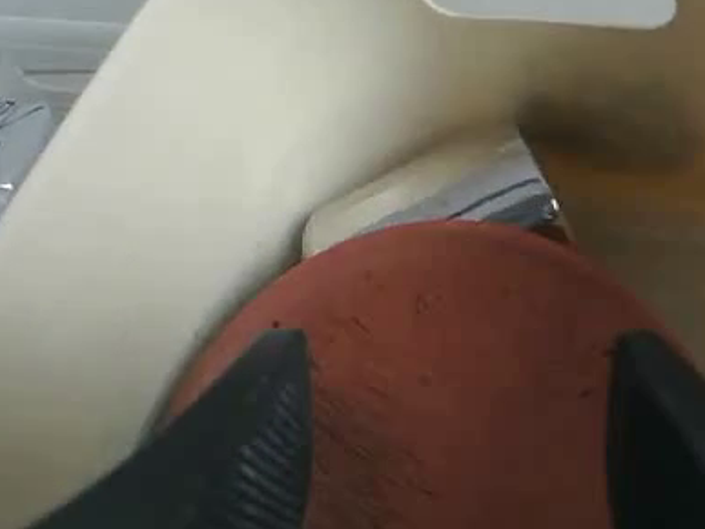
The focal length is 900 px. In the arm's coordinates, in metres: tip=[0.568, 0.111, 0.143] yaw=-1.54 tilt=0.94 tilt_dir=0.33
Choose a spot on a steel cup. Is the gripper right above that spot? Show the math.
Steel cup: pixel (465, 197)
Spot straight below the gripper: (601, 492)
Offset right in the image: about -0.035 m
Offset up in the image: about 0.083 m
Image right, in the arm's axes = (cos(yaw), sin(yaw)) = (cos(-1.54), sin(-1.54)) = (0.031, -1.000)
Image up, in the arm's axes = (-sin(yaw), cos(yaw)) = (1.000, 0.031)
Move = offset right * image right + offset up * image up = -0.035 * (0.031, -1.000) + 0.083 * (1.000, 0.031) = (0.082, 0.038) m
Goal = tip + move = (0.568, 0.111) + (0.082, 0.038) = (0.650, 0.149) m
Length of the move = sqrt(0.082^2 + 0.038^2) = 0.090 m
Lined up (within 0.02 m)? 0.090 >= 0.02, so no
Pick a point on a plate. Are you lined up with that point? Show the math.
Plate: pixel (461, 420)
Spot straight below the gripper: (601, 492)
Offset right in the image: about -0.031 m
Offset up in the image: about 0.018 m
Image right, in the arm's axes = (cos(yaw), sin(yaw)) = (cos(-1.54), sin(-1.54)) = (0.031, -1.000)
Image up, in the arm's axes = (-sin(yaw), cos(yaw)) = (1.000, 0.031)
Move = offset right * image right + offset up * image up = -0.031 * (0.031, -1.000) + 0.018 * (1.000, 0.031) = (0.017, 0.032) m
Goal = tip + move = (0.568, 0.111) + (0.017, 0.032) = (0.585, 0.143) m
Length of the move = sqrt(0.017^2 + 0.032^2) = 0.036 m
Lined up (within 0.02 m)? 0.036 >= 0.02, so no
